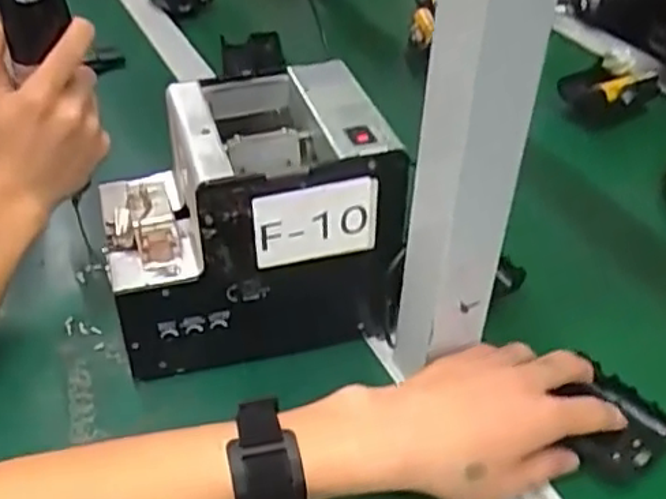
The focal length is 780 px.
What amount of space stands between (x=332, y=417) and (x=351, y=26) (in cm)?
78.6

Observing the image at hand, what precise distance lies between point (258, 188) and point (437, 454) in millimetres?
171

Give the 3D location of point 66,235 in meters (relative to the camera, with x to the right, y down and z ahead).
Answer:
(-0.233, -0.013, 0.666)

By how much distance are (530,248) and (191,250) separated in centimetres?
38.1

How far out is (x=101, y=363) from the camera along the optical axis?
0.51 metres

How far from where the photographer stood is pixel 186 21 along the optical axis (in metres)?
1.03

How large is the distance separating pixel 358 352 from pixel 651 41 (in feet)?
1.87

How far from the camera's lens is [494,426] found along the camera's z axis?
0.40 metres

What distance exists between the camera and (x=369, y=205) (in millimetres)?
466

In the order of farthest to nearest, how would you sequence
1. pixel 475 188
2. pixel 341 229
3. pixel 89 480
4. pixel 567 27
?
pixel 567 27, pixel 341 229, pixel 475 188, pixel 89 480

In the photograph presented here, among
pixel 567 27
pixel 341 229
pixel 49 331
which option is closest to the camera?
pixel 341 229

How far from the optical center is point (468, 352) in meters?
0.47

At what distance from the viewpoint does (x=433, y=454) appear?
38.4 centimetres

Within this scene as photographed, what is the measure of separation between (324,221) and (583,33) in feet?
2.08

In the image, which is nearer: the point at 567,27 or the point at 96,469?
the point at 96,469

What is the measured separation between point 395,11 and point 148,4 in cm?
33.8

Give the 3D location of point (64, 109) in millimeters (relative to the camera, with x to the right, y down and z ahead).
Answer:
(-183, -95, 525)

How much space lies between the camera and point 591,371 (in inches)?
18.87

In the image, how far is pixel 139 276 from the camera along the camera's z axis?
460mm

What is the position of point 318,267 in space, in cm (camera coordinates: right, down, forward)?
(-0.9, 1.2, 48.5)

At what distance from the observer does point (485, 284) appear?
0.46 metres

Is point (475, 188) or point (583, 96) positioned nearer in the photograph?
point (475, 188)

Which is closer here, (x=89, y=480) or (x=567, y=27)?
(x=89, y=480)
